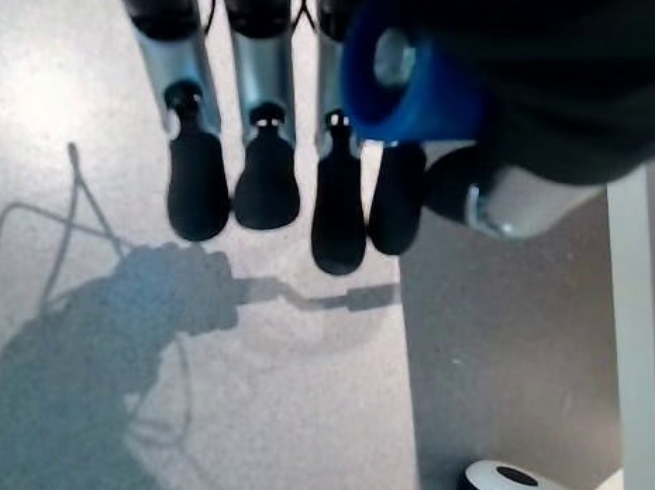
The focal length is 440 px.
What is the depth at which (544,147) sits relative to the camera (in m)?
0.07

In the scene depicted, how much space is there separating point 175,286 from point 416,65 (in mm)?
341

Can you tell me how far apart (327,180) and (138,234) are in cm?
28.6

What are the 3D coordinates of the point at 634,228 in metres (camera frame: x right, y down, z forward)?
(0.250, -0.013, 0.367)

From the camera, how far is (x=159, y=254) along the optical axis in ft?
1.21

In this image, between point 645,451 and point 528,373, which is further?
point 528,373

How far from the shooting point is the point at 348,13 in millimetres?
96

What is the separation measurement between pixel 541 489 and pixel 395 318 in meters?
0.23

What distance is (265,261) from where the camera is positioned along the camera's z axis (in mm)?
417

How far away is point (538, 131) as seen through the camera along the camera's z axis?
7.4 cm

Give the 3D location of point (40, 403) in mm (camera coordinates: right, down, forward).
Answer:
(-216, 119, 319)

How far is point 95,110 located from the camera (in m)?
0.35

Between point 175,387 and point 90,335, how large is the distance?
0.08m

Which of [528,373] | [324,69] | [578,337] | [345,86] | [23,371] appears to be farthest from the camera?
[578,337]

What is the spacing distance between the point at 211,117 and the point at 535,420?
0.65m

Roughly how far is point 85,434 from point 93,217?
0.559ft

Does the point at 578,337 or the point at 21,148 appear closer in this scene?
the point at 21,148

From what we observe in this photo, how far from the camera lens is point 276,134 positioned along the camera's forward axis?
126mm

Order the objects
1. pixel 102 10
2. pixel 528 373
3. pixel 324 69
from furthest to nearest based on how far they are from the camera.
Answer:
pixel 528 373 → pixel 102 10 → pixel 324 69

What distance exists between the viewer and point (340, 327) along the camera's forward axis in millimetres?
457

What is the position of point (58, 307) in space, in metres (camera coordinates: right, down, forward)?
(-0.205, 0.047, 0.328)

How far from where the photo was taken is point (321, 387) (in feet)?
1.45

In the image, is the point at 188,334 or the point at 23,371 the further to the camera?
the point at 188,334
